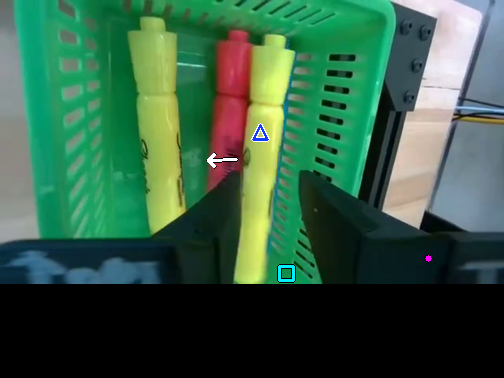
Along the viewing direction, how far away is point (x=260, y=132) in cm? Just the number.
11.6

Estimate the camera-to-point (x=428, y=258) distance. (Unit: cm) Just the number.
4.1

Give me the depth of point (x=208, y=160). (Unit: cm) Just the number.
14.3

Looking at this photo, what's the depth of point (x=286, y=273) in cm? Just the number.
15.8

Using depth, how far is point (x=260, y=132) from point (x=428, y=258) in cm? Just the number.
8.2

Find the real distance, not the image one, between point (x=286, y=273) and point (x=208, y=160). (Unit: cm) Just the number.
8.6

